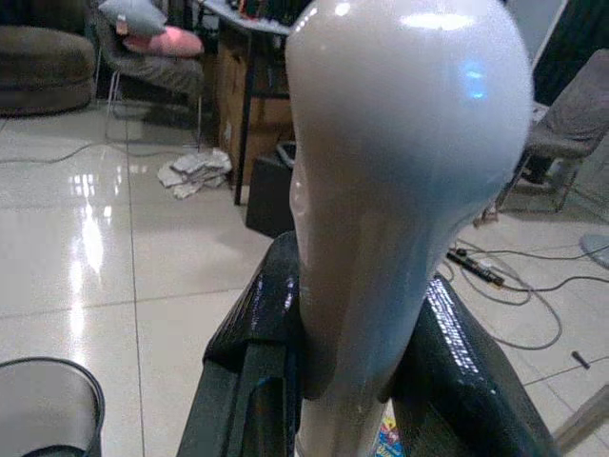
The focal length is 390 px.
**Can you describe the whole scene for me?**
A black two-fingered gripper is holding a glossy, pale object with a rounded, bulging top, which fills the middle of the view. Behind it is a room with shiny light floor tiles, grey chairs, a dark-legged table and cables lying on the floor. A crumpled white item lies on the tiles, and a round container's rim shows at the lower left.

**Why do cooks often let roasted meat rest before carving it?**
Resting helps the meat hold on to its juices, so less runs out when it is cut.

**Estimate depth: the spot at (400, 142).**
6 cm

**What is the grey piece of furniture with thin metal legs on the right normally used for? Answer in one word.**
Sitting

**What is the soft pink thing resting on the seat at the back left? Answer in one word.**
Pillow

